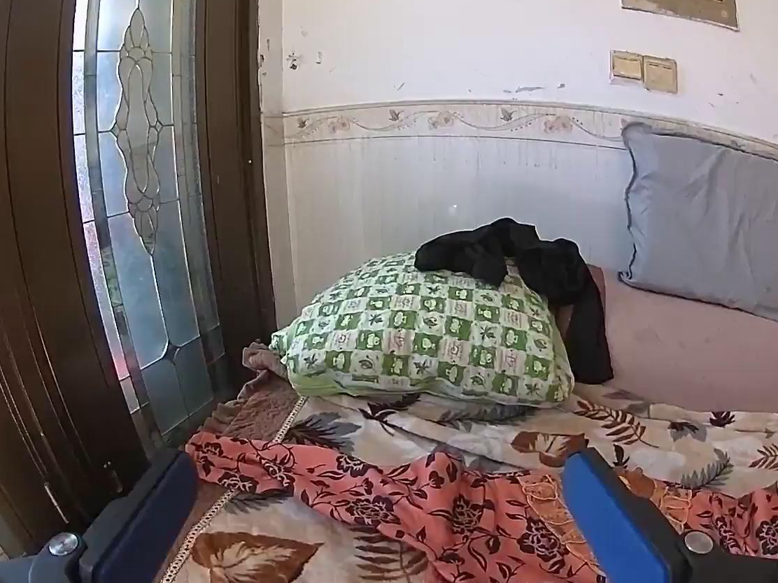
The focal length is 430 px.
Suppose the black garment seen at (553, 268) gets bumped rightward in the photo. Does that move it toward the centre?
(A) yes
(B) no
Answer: B
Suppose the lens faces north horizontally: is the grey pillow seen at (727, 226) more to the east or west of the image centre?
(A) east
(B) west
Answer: A
